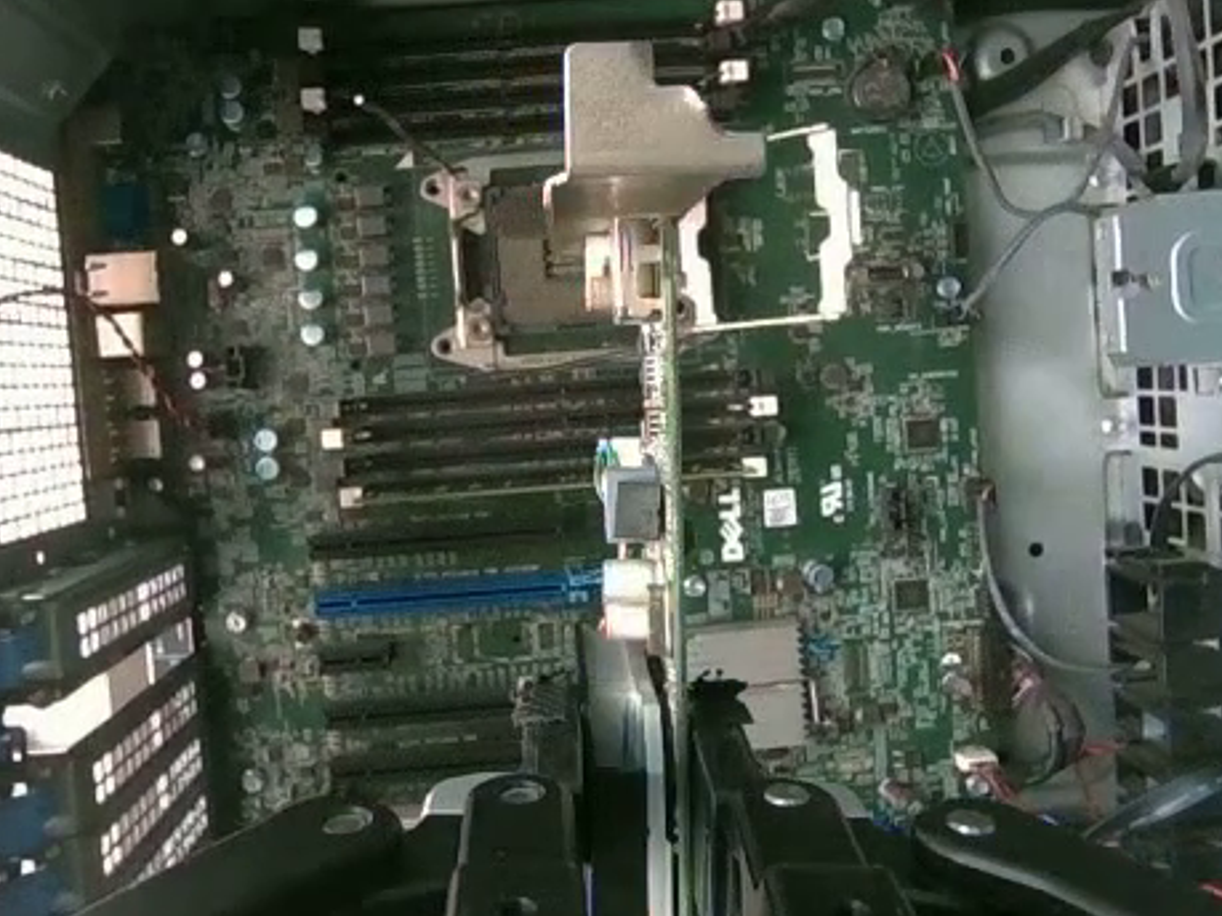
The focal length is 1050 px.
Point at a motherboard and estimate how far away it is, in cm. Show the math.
Pixel: (406, 384)
Endpoints: (170, 425), (974, 396)
Apparent size = sqrt((974 - 170)^2 + (425 - 396)^2) = 805 px
True size ≈ 28.7 cm
Depth = focal length * true size / apparent size = 1050 * 28.7 / 805 = 37.4 cm
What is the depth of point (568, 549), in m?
0.376
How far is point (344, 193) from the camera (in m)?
0.371
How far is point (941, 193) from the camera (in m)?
0.377
